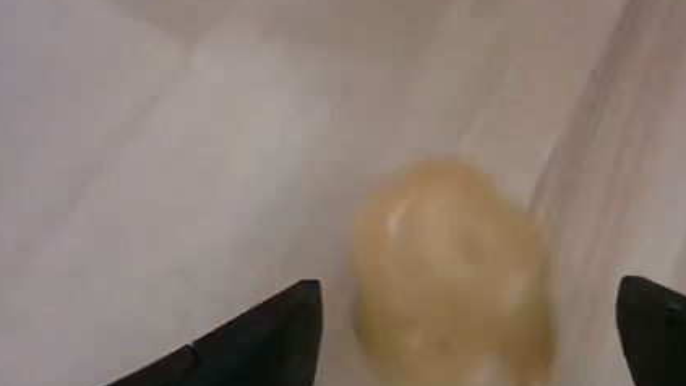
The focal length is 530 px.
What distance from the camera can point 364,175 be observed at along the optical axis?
0.137 m

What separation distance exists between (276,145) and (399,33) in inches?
1.89

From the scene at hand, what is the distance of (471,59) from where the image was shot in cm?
15.0

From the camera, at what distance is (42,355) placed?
0.391 ft

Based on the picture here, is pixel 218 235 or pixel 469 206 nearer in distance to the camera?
pixel 469 206

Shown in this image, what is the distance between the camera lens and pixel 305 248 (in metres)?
0.131

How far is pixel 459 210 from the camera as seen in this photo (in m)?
0.101

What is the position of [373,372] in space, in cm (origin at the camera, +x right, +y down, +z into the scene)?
(0.8, 4.3, 12.5)

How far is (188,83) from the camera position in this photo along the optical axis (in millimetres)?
138

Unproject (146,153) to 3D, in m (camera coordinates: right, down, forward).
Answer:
(-0.046, -0.009, 0.133)

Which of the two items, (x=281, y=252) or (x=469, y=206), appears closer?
(x=469, y=206)

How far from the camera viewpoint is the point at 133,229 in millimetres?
128

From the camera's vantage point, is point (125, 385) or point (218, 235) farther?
point (218, 235)

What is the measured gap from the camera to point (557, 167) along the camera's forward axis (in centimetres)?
14.4

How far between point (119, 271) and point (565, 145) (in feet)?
0.397

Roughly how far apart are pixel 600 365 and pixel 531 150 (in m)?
0.062

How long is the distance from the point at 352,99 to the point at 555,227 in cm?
6.6

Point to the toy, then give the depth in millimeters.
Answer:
(453, 295), 98 millimeters
